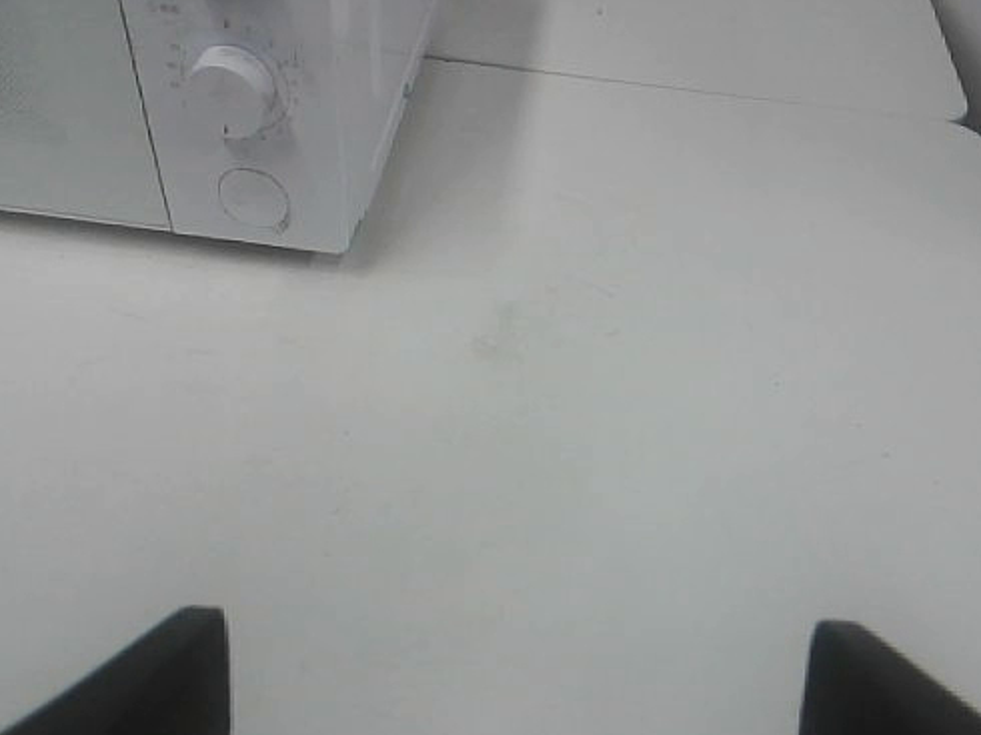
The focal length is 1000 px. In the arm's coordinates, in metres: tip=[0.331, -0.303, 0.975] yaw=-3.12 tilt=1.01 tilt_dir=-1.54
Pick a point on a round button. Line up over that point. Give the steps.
Round button: at (233, 95)
Going straight down, the gripper lands: below the image
Error right in the image ≈ -0.127 m
Error up in the image ≈ 0.333 m
Image right, in the arm's axes = (cos(yaw), sin(yaw)) = (cos(-3.12), sin(-3.12)) = (-1.000, -0.022)
Image up, in the arm's axes = (-sin(yaw), cos(yaw)) = (0.022, -1.000)
Move = error right × image right + error up × image up = -0.127 × (-1.000, -0.022) + 0.333 × (0.022, -1.000) = (0.134, -0.330) m
New position = tip + move = (0.331, -0.303) + (0.134, -0.330) = (0.465, -0.633) m
Distance to move = √(0.134² + (-0.330)²) = 0.356 m
Lined up already (within 0.02 m)? 0.356 ≥ 0.02, so no
